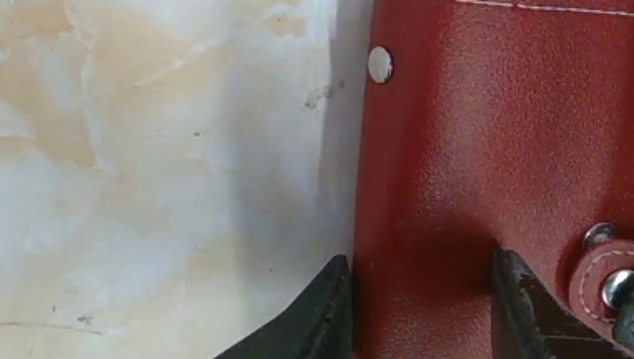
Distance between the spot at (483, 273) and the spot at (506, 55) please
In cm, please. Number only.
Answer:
4.4
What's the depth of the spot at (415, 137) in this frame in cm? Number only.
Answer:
13.1
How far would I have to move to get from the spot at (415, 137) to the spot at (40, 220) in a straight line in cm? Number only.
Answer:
6.8
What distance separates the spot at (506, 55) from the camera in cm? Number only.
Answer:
12.9
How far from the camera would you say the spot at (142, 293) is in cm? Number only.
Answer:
14.4
